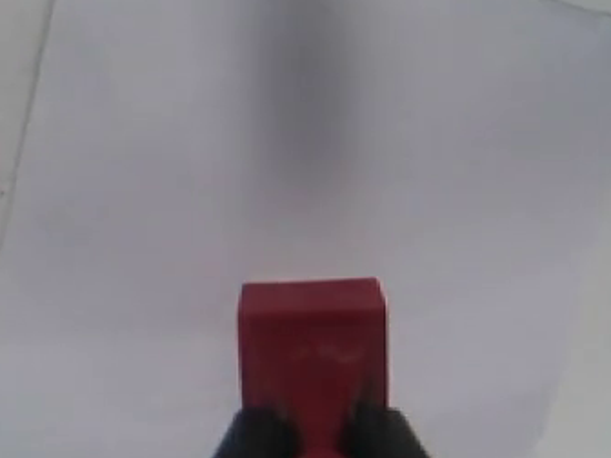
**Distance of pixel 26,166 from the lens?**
~163 mm

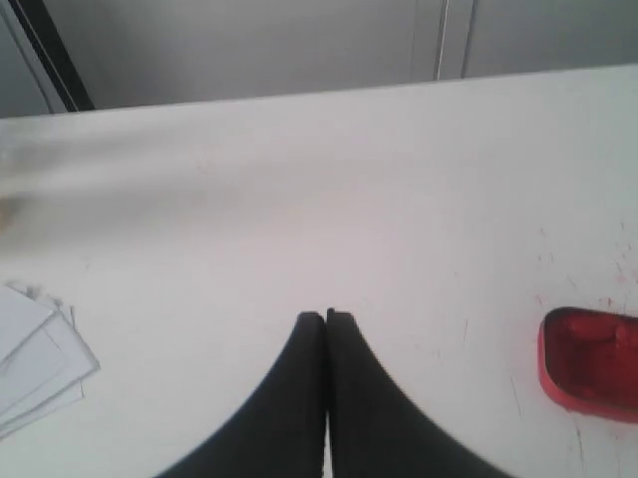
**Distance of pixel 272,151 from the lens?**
~608 mm

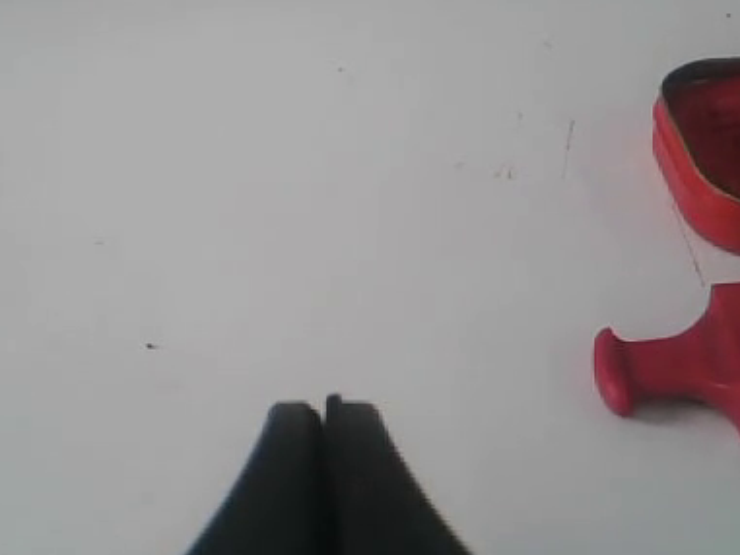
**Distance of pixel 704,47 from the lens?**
~401 mm

